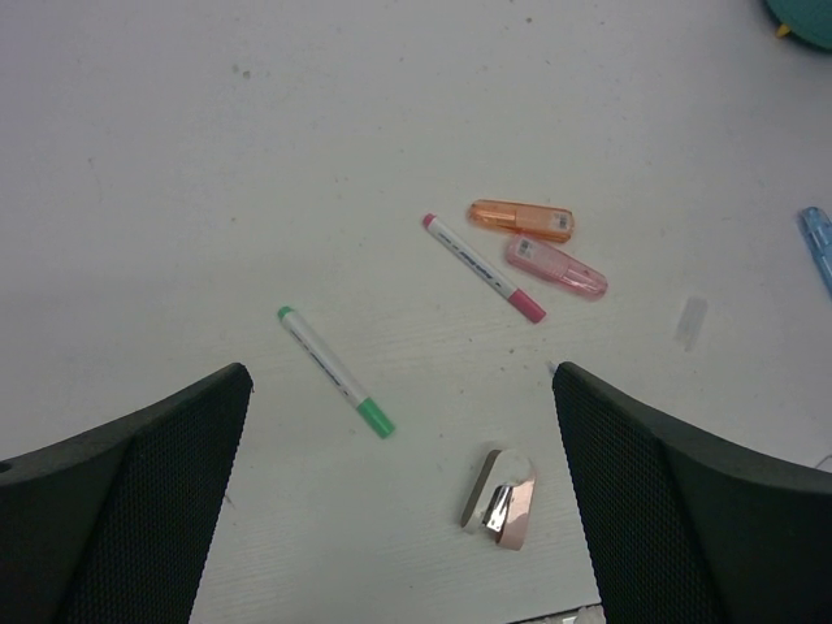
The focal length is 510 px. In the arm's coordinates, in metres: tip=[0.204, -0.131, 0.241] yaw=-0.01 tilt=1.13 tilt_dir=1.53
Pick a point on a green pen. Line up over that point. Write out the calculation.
Green pen: at (334, 371)
Going straight down, the gripper lands at: (385, 438)
Gap right in the picture ≈ -0.038 m
Gap up in the picture ≈ 0.048 m
Picture right, in the arm's axes = (cos(yaw), sin(yaw)) = (cos(-0.01), sin(-0.01)) = (1.000, -0.010)
Picture up, in the arm's axes = (-sin(yaw), cos(yaw)) = (0.010, 1.000)
Move = gap right × picture right + gap up × picture up = -0.038 × (1.000, -0.010) + 0.048 × (0.010, 1.000) = (-0.038, 0.048) m
Goal = tip + move = (0.204, -0.131) + (-0.038, 0.048) = (0.166, -0.083) m
Length of the move = √((-0.038)² + 0.048²) = 0.061 m
Lined up before moving (within 0.02 m)? 0.061 ≥ 0.02, so no
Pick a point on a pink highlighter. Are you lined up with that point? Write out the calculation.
Pink highlighter: at (558, 267)
Going straight down, the gripper lands at: (385, 438)
Gap right in the picture ≈ 0.133 m
Gap up in the picture ≈ 0.130 m
Picture right, in the arm's axes = (cos(yaw), sin(yaw)) = (cos(-0.01), sin(-0.01)) = (1.000, -0.010)
Picture up, in the arm's axes = (-sin(yaw), cos(yaw)) = (0.010, 1.000)
Move = gap right × picture right + gap up × picture up = 0.133 × (1.000, -0.010) + 0.130 × (0.010, 1.000) = (0.134, 0.129) m
Goal = tip + move = (0.204, -0.131) + (0.134, 0.129) = (0.338, -0.002) m
Length of the move = √(0.134² + 0.129²) = 0.186 m
Lined up (within 0.02 m)? 0.186 ≥ 0.02, so no
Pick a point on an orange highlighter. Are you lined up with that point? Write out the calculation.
Orange highlighter: at (520, 219)
Going straight down, the gripper lands at: (385, 438)
Gap right in the picture ≈ 0.104 m
Gap up in the picture ≈ 0.170 m
Picture right, in the arm's axes = (cos(yaw), sin(yaw)) = (cos(-0.01), sin(-0.01)) = (1.000, -0.010)
Picture up, in the arm's axes = (-sin(yaw), cos(yaw)) = (0.010, 1.000)
Move = gap right × picture right + gap up × picture up = 0.104 × (1.000, -0.010) + 0.170 × (0.010, 1.000) = (0.106, 0.169) m
Goal = tip + move = (0.204, -0.131) + (0.106, 0.169) = (0.310, 0.038) m
Length of the move = √(0.106² + 0.169²) = 0.199 m
Lined up (within 0.02 m)? 0.199 ≥ 0.02, so no
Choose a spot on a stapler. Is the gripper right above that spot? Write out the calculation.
Stapler: at (503, 497)
Going straight down, the gripper lands at: (385, 438)
Gap right in the picture ≈ 0.081 m
Gap up in the picture ≈ -0.040 m
Picture right, in the arm's axes = (cos(yaw), sin(yaw)) = (cos(-0.01), sin(-0.01)) = (1.000, -0.010)
Picture up, in the arm's axes = (-sin(yaw), cos(yaw)) = (0.010, 1.000)
Move = gap right × picture right + gap up × picture up = 0.081 × (1.000, -0.010) + (-0.040) × (0.010, 1.000) = (0.081, -0.041) m
Goal = tip + move = (0.204, -0.131) + (0.081, -0.041) = (0.285, -0.172) m
Length of the move = √(0.081² + (-0.041)²) = 0.091 m
Lined up (within 0.02 m)? 0.091 ≥ 0.02, so no
